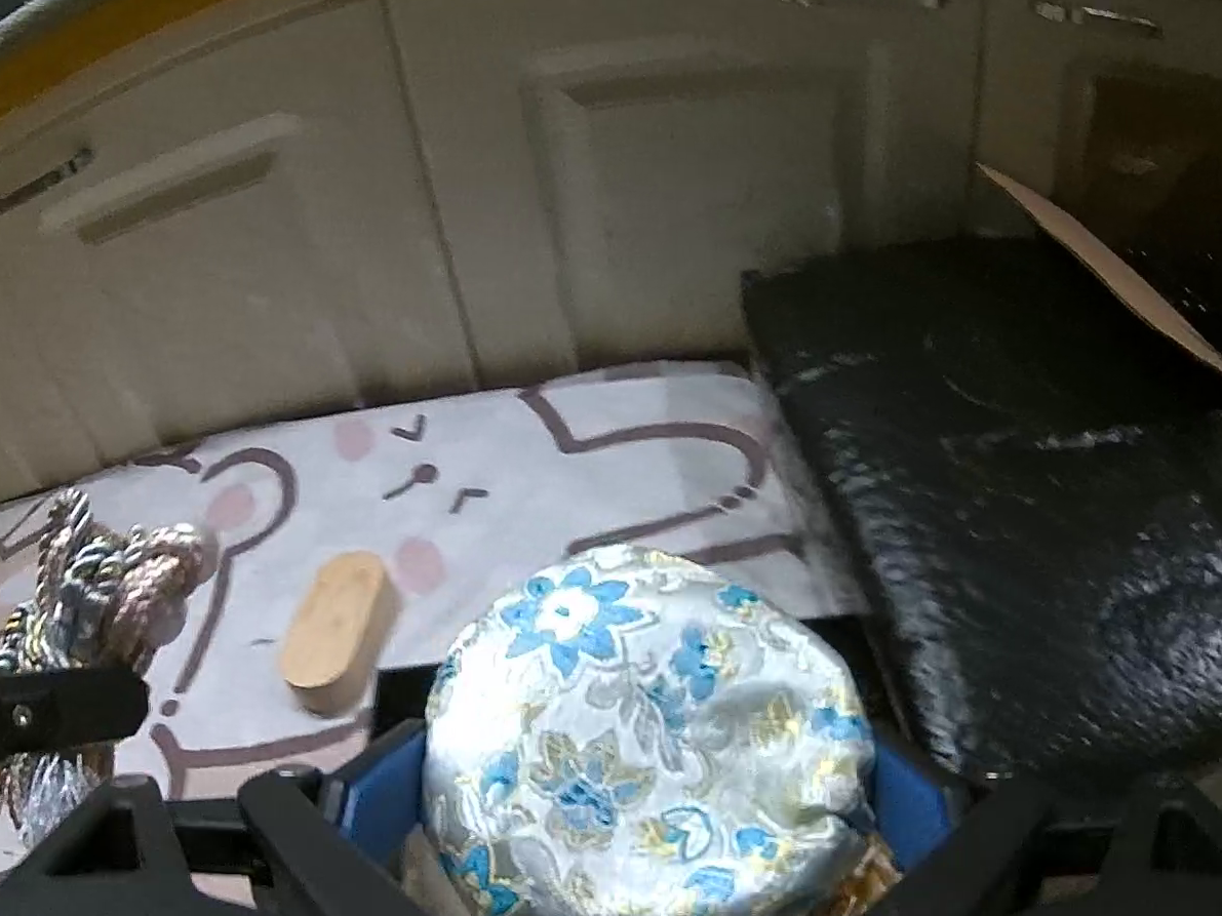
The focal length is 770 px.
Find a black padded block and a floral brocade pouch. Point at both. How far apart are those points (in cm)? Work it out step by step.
Black padded block: pixel (1099, 575), depth ≈ 27.2 cm
Floral brocade pouch: pixel (648, 752), depth ≈ 11.9 cm
Gap in the image plane ≈ 18.3 cm
Depth gap = 27.2 - 11.9 = 15.3 cm
Straight-line distance = sqrt(gap in the image plane^2 + depth gap^2) = sqrt(18.3^2 + 15.3^2) = 23.9 cm
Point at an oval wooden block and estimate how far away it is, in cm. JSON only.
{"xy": [341, 622], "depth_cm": 37.0}
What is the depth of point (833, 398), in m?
0.368
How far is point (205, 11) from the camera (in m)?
0.288
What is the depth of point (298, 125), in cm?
37.2
